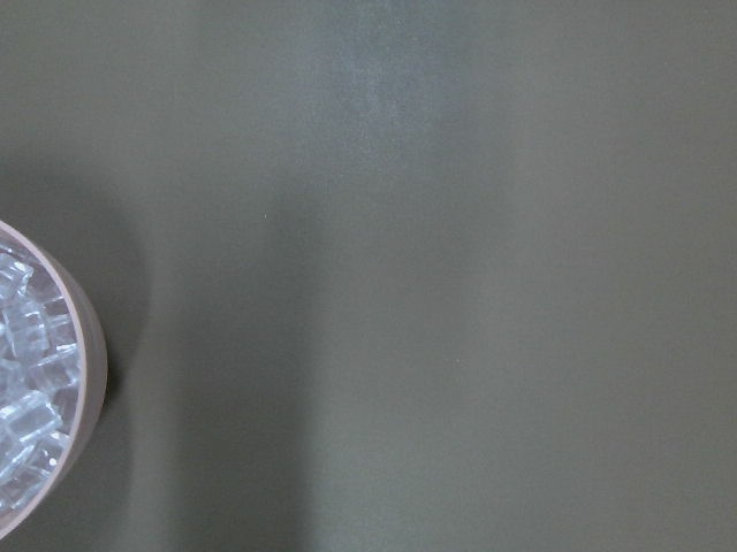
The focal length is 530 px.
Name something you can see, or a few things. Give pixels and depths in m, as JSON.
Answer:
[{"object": "ice", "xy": [24, 380], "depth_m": 0.314}]

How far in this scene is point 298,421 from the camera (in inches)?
14.77

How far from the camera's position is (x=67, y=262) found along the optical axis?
38.3 centimetres

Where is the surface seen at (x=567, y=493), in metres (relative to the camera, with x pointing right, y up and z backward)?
(0.139, -0.155, -0.374)

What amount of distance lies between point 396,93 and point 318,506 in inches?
11.99

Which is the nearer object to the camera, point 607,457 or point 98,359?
point 98,359

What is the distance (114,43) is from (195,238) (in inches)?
6.42

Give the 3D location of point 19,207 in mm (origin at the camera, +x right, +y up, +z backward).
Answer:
(-256, 49, -387)

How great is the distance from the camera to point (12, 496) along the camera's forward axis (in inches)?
12.02

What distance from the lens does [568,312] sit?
15.22 inches

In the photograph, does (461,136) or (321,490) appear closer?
(321,490)

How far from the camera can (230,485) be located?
370 millimetres

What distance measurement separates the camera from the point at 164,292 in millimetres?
382

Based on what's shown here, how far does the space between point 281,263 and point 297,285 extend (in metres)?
0.020

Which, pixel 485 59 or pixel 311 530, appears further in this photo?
pixel 485 59

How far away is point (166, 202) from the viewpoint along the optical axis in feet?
1.276

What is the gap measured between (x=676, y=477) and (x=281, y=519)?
0.280 metres

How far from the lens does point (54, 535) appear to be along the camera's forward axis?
0.365m
